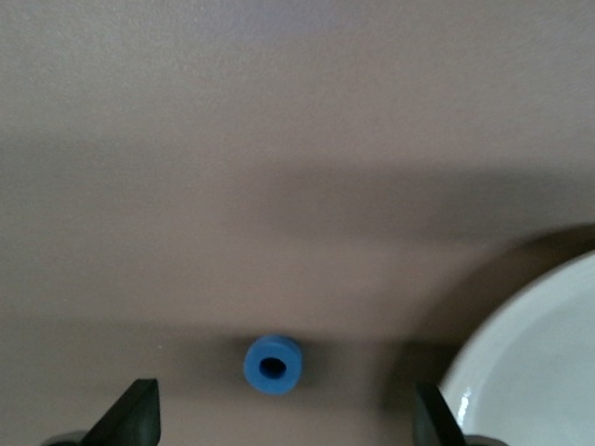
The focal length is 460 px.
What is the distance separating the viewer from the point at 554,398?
195 millimetres

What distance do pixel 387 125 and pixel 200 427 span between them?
15.8 cm

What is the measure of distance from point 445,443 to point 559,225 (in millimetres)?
111

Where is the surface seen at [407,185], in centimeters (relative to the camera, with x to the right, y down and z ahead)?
(4.4, -1.5, 17.9)

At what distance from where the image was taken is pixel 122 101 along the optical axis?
17.7 cm

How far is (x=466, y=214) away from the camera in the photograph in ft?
0.593

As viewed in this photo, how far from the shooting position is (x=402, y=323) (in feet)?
0.633

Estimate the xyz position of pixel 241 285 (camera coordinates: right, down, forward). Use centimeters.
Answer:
(-2.3, 2.6, 19.3)

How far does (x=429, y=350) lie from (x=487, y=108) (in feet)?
0.339

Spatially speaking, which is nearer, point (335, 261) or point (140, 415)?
point (140, 415)

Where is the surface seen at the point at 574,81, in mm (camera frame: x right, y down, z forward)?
(105, -54, 167)

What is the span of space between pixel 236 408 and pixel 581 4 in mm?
216

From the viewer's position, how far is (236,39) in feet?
0.556

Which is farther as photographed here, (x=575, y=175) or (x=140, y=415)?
(x=575, y=175)

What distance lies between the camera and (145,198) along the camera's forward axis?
0.185m

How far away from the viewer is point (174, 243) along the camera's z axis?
0.189 m

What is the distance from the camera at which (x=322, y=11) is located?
16.6 centimetres

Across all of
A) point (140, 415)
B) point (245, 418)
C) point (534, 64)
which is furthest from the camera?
point (245, 418)

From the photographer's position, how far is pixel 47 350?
0.203 metres

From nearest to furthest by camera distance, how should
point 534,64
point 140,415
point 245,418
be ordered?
point 140,415 → point 534,64 → point 245,418

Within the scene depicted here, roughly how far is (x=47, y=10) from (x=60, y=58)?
0.055ft

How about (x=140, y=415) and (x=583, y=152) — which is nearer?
(x=140, y=415)

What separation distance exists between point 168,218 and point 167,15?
7.6 centimetres
